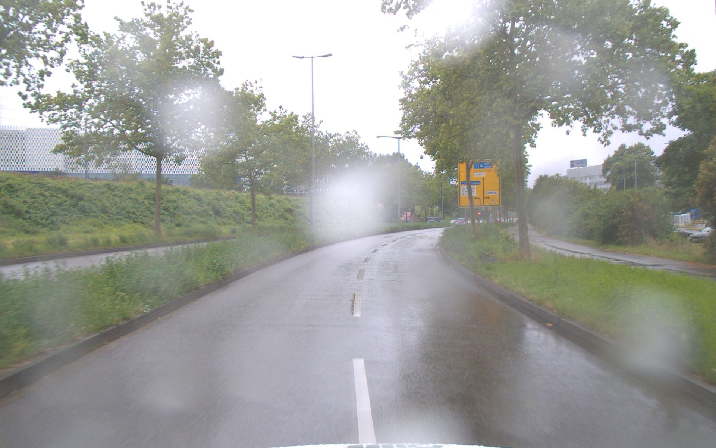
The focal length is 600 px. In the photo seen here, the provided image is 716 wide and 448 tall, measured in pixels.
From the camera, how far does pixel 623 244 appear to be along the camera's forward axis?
2814cm

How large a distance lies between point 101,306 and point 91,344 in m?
1.19

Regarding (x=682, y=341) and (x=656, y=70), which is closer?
(x=682, y=341)

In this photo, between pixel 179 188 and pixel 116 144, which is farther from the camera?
pixel 179 188

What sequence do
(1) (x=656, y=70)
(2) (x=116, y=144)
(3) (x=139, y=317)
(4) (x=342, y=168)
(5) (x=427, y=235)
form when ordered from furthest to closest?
(4) (x=342, y=168) > (5) (x=427, y=235) > (2) (x=116, y=144) > (1) (x=656, y=70) > (3) (x=139, y=317)

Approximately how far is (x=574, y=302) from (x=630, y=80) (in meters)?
11.1

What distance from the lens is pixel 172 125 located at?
1261 inches

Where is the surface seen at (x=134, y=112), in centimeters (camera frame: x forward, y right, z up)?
(3206, -1224, 546)

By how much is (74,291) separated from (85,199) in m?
54.1

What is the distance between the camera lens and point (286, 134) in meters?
48.2

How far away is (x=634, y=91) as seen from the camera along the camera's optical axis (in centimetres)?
1778

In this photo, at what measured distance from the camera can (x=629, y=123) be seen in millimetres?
18314

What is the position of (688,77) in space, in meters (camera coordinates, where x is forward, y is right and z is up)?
(15.78, 8.50, 3.57)

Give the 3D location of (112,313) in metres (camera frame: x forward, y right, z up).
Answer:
(7.79, -3.26, -1.14)

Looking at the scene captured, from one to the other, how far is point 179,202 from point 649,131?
6362 cm

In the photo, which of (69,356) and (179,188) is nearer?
(69,356)

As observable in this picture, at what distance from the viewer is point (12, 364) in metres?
5.45

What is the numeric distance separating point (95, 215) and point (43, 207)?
4.92 metres

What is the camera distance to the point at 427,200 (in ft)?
139

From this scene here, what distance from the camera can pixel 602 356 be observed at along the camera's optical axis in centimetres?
694

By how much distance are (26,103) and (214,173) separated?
3325 cm

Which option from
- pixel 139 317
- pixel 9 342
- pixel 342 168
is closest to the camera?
pixel 9 342

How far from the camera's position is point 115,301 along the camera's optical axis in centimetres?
819
